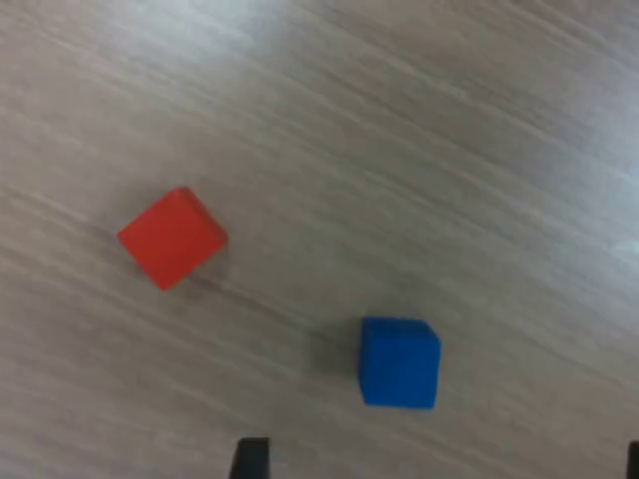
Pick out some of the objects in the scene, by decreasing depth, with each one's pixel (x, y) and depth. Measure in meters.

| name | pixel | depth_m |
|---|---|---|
| blue cube | [399, 360] | 0.212 |
| red cube | [178, 234] | 0.204 |

